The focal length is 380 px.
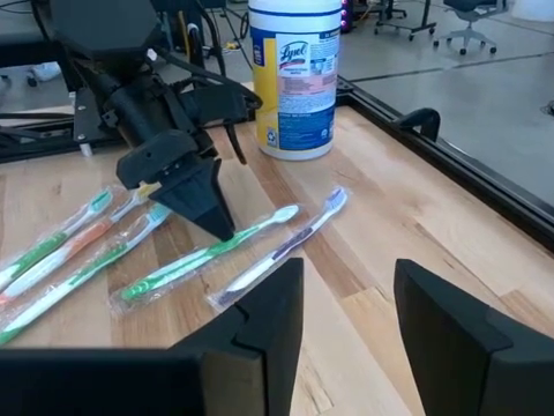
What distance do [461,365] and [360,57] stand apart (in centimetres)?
431.2

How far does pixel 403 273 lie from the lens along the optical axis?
0.094 m

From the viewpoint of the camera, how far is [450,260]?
34.8cm

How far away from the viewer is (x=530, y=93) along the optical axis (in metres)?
3.049

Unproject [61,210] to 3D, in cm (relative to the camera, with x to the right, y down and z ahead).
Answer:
(-23.3, 0.3, 43.2)

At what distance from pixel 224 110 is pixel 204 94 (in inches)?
0.85

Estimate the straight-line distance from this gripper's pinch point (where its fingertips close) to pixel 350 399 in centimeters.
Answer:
18.2

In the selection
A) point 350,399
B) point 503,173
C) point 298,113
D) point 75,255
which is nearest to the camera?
point 350,399

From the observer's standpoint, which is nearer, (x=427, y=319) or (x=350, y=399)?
(x=427, y=319)

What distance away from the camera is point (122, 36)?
26.0 cm

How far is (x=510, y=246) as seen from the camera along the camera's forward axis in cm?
36.0

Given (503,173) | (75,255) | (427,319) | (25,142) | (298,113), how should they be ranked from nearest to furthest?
1. (427,319)
2. (75,255)
3. (298,113)
4. (25,142)
5. (503,173)

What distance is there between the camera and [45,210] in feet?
1.421

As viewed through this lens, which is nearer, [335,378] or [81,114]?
[335,378]

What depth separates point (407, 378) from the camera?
0.847ft

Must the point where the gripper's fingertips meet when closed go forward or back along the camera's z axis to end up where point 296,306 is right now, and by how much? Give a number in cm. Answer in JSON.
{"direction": "back", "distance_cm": 2.1}

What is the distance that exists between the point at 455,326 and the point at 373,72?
12.535ft

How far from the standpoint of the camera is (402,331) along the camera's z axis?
93 mm

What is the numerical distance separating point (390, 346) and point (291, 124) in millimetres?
294

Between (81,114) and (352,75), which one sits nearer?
(81,114)

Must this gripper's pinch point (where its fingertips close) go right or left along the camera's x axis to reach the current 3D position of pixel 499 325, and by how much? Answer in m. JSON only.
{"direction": "right", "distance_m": 0.018}

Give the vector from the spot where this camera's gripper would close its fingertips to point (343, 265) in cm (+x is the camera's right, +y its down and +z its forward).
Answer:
(4.2, 3.5, 24.2)

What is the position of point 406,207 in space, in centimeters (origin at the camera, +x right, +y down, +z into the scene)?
(14.9, -0.1, 41.8)

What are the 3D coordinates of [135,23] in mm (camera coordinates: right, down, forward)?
(-94, -124, 262)

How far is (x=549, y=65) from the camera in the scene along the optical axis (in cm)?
362.1

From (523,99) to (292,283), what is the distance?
3.638 m

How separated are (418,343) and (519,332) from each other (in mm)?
26
